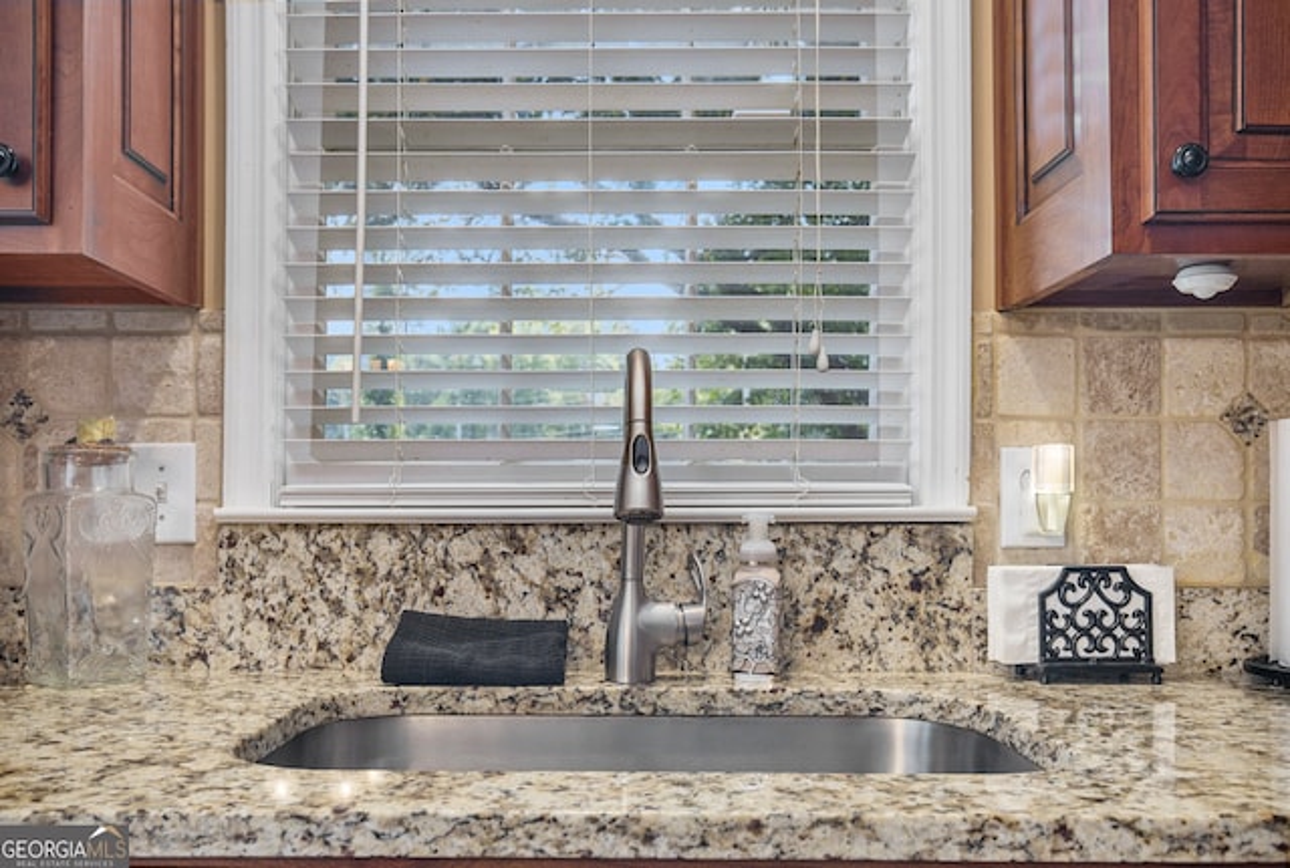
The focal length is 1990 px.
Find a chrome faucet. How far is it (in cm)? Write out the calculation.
Pixel: (633, 514)
Edges: (637, 349), (650, 679)
Span in pixels = √((650 - 637)² + (679 - 349)²) = 330 px
Actual span ≈ 35.8 cm
Distance from the camera = focal length · actual span / span in pixels = 1990 · 35.8 / 330 = 215.9 cm
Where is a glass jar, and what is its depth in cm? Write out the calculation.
Pixel: (87, 568)
Edges: (85, 683), (89, 446)
Span in pixels = √((89 - 85)² + (683 - 446)²) = 237 px
Actual span ≈ 26.1 cm
Distance from the camera = focal length · actual span / span in pixels = 1990 · 26.1 / 237 = 219.2 cm
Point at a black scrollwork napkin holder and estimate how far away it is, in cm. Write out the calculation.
Pixel: (1095, 627)
Edges: (1049, 587), (1159, 681)
Span in pixels = √((1159 - 1049)² + (681 - 587)²) = 145 px
Actual span ≈ 16.1 cm
Distance from the camera = focal length · actual span / span in pixels = 1990 · 16.1 / 145 = 221.0 cm
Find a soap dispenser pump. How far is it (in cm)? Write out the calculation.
Pixel: (756, 607)
Edges: (754, 683), (758, 514)
Span in pixels = √((758 - 754)² + (683 - 514)²) = 169 px
Actual span ≈ 18.6 cm
Distance from the camera = focal length · actual span / span in pixels = 1990 · 18.6 / 169 = 219.0 cm
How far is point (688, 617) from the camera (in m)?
2.154
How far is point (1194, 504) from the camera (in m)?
2.269
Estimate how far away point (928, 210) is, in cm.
229.3
